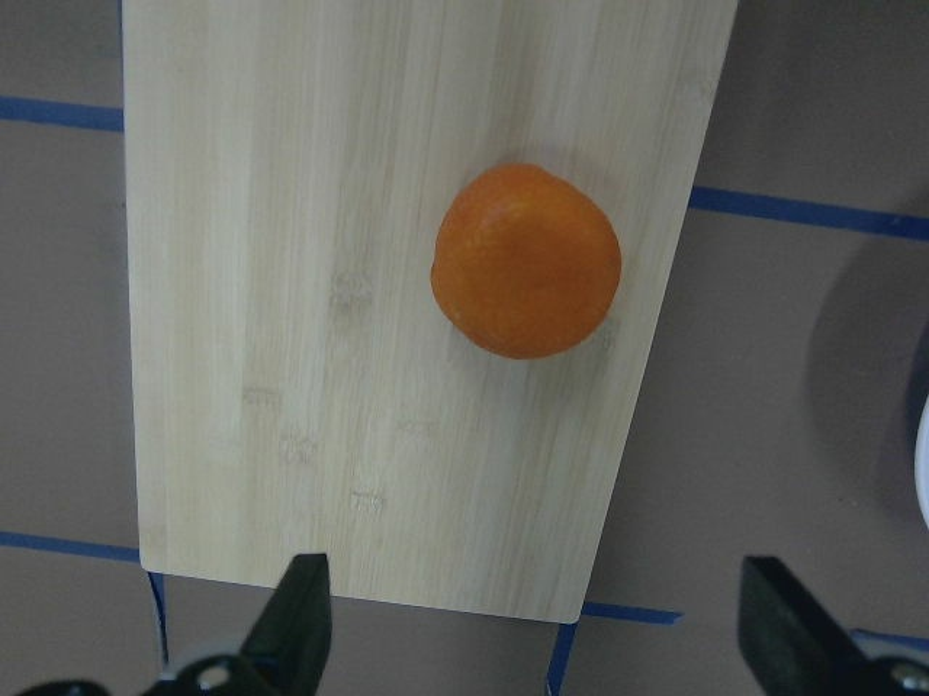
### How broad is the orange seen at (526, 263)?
69 mm

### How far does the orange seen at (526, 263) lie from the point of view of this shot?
236 mm

